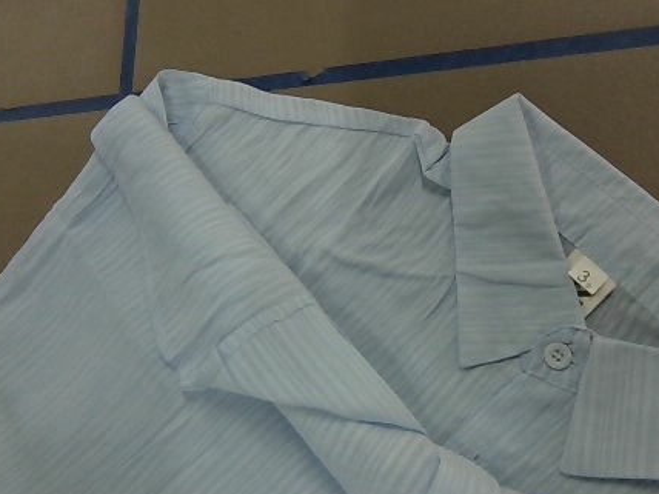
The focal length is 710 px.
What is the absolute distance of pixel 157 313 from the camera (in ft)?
1.335

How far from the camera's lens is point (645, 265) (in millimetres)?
322

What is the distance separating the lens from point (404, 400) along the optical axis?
34.6cm

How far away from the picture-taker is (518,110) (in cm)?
35.1

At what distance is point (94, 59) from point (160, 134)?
0.321 ft

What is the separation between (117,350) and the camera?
41.8cm

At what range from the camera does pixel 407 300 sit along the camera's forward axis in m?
0.359

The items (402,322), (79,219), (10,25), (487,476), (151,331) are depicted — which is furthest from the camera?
(10,25)

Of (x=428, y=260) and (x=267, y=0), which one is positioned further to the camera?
(x=267, y=0)

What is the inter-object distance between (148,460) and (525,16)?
1.027 feet

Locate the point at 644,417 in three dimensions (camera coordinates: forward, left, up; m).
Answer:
(0.308, -0.139, -0.075)

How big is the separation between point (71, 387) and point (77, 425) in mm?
23

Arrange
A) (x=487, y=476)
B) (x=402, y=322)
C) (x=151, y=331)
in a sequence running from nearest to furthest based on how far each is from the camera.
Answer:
(x=487, y=476) → (x=402, y=322) → (x=151, y=331)

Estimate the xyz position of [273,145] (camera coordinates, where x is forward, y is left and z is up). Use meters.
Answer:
(0.406, 0.032, 0.058)

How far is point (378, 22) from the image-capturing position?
0.397 meters

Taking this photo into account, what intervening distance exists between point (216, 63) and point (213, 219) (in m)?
0.107

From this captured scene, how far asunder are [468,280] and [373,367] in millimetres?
64

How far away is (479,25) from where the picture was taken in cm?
37.5

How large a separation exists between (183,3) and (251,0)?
48 mm

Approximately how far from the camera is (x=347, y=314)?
368 mm

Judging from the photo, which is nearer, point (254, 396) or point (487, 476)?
point (487, 476)

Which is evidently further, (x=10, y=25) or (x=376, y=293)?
(x=10, y=25)

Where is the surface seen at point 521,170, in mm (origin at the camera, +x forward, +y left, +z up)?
(347, -94, 38)
